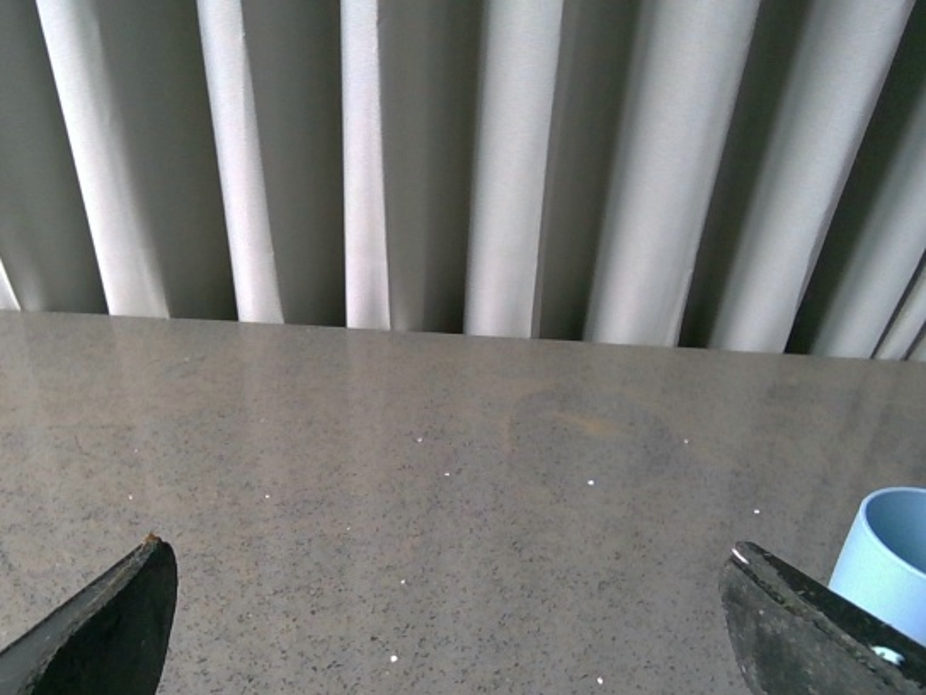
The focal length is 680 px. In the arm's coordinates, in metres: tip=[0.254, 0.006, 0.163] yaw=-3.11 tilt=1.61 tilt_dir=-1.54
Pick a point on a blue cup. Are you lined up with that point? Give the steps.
Blue cup: at (879, 574)
Spot straight below the gripper: below the image
Offset right in the image ≈ 0.227 m
Offset up in the image ≈ 0.160 m
Image right, in the arm's axes = (cos(yaw), sin(yaw)) = (cos(-3.11), sin(-3.11)) = (-1.000, -0.032)
Image up, in the arm's axes = (-sin(yaw), cos(yaw)) = (0.032, -1.000)
Move = offset right * image right + offset up * image up = 0.227 * (-1.000, -0.032) + 0.160 * (0.032, -1.000) = (-0.222, -0.167) m
Goal = tip + move = (0.254, 0.006) + (-0.222, -0.167) = (0.032, -0.161) m
Length of the move = sqrt((-0.222)^2 + (-0.167)^2) = 0.278 m
Lined up (within 0.02 m)? 0.278 >= 0.02, so no
